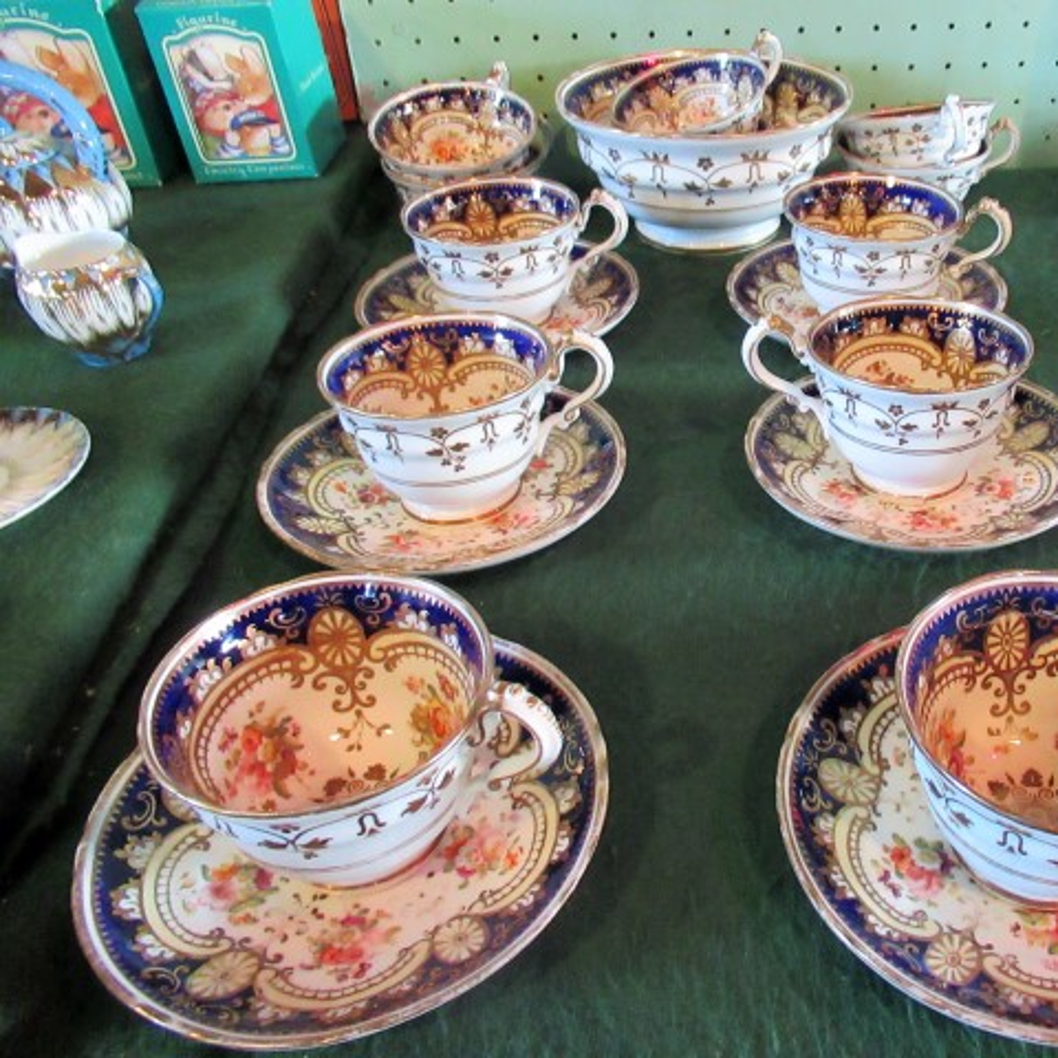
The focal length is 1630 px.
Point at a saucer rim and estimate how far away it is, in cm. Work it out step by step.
Pixel: (347, 1026)
Endpoints: (95, 973), (607, 810)
Span in the image = sqrt((607 - 95)**2 + (973 - 810)**2) = 537 px
Physical span ~ 13.6 cm
Depth = focal length * physical span / span in the image = 1630 * 13.6 / 537 = 41.3 cm
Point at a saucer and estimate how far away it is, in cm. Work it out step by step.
Pixel: (325, 935)
Endpoints: (91, 962), (598, 834)
Span in the image = sqrt((598 - 91)**2 + (962 - 834)**2) = 523 px
Physical span ~ 13.6 cm
Depth = focal length * physical span / span in the image = 1630 * 13.6 / 523 = 42.4 cm
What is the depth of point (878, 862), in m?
0.430
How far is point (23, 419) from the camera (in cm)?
58.0
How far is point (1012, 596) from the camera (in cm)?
45.1
